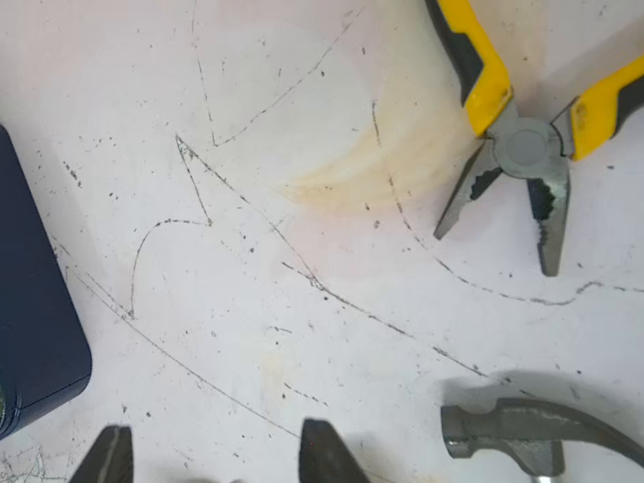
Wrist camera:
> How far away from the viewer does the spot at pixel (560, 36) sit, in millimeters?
about 197 millimeters
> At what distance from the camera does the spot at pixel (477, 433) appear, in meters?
about 0.203 meters
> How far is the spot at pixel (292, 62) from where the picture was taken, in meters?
about 0.223 meters
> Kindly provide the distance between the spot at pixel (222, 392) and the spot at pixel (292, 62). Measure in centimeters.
about 16.0 centimeters
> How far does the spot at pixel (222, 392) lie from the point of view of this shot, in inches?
about 9.7 inches
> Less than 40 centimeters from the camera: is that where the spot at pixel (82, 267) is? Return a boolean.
true
